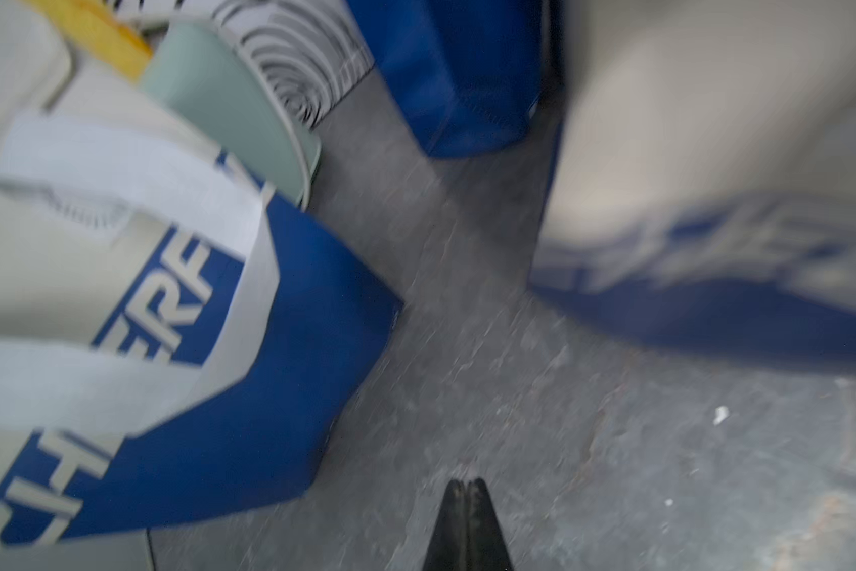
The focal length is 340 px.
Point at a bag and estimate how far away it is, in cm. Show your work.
Position in the image: (456, 48)
Opposite edges: (383, 75), (540, 75)
Apparent size = 540 - 383 = 157 px
Actual size ≈ 13.4 cm
Depth = focal length · actual size / apparent size = 340 · 13.4 / 157 = 29.0 cm
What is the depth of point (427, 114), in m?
0.317
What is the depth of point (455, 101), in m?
0.309
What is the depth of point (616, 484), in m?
0.237
